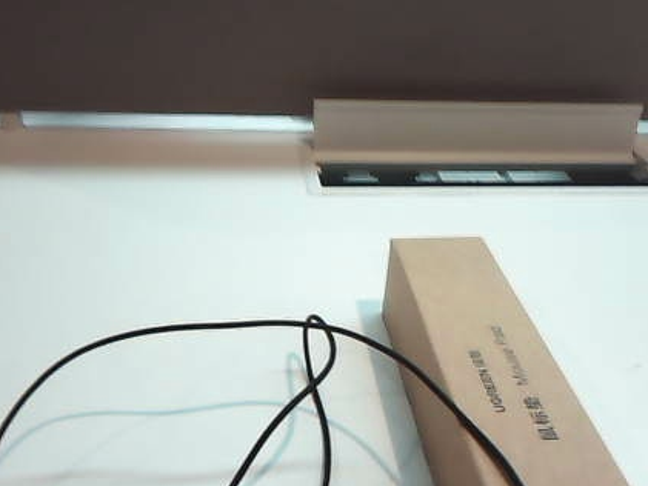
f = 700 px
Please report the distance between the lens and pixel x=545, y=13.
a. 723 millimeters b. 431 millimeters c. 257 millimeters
a

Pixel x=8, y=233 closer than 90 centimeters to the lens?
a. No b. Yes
b

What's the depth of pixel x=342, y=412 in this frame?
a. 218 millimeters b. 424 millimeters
b

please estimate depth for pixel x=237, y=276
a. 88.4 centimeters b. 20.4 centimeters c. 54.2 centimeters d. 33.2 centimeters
c

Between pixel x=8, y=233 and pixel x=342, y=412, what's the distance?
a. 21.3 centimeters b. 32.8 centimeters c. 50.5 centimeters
b

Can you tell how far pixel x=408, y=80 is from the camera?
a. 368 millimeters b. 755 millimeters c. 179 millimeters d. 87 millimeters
b

